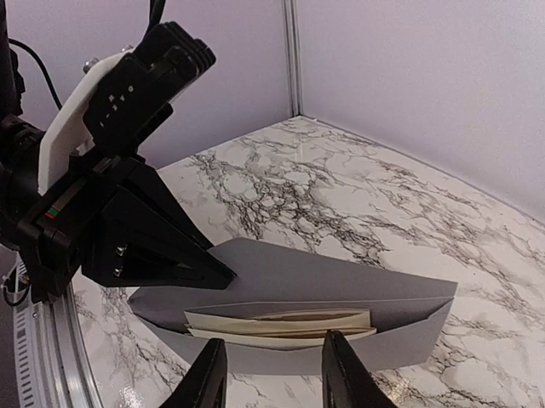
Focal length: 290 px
Which sits closer to the camera, pixel (344, 308) or pixel (44, 333), in this frame?
Options: pixel (344, 308) | pixel (44, 333)
pixel (344, 308)
how far away is pixel (164, 135) from the camera in this shot
Options: 57.6 inches | 27.6 inches | 6.4 inches | 13.2 inches
27.6 inches
What is the distance between the camera and pixel (260, 40)?
Options: 56.6 inches | 15.0 inches | 29.2 inches | 109.7 inches
29.2 inches
How far off is pixel (164, 135) from pixel (344, 308)?
Options: 8.0 inches | 4.5 inches | 26.1 inches | 14.5 inches
26.1 inches
